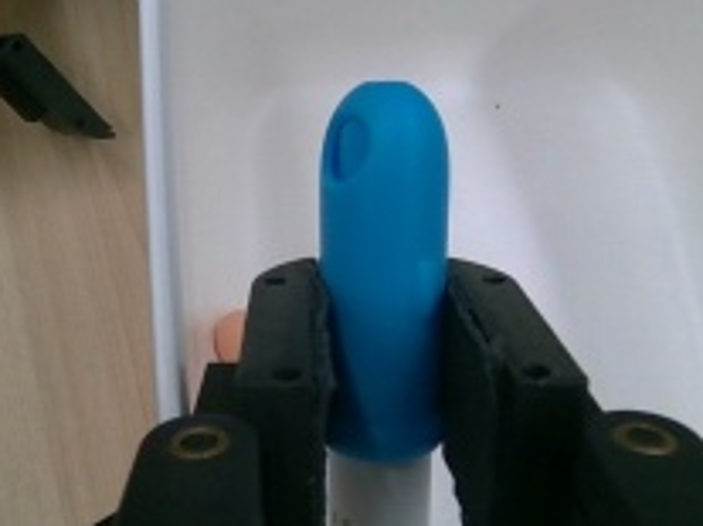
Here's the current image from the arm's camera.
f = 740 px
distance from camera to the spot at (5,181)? 22.3 cm
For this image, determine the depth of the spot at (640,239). 25.0 cm
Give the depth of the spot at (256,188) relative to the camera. 22.9 cm
